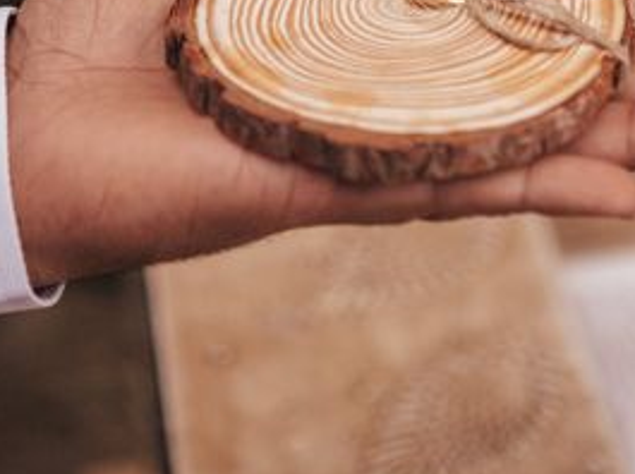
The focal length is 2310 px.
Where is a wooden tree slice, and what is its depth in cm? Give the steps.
Pixel: (396, 53)
Endpoints: (171, 63), (626, 39)
Size in pixels = sqrt((626 - 171)**2 + (63 - 39)**2) = 456 px
True size ~ 11.5 cm
Distance from the camera = focal length * true size / size in pixels = 2310 * 11.5 / 456 = 58.3 cm
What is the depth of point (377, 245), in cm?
70.4
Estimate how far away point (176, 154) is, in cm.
57.5
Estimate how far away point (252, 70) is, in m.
0.583
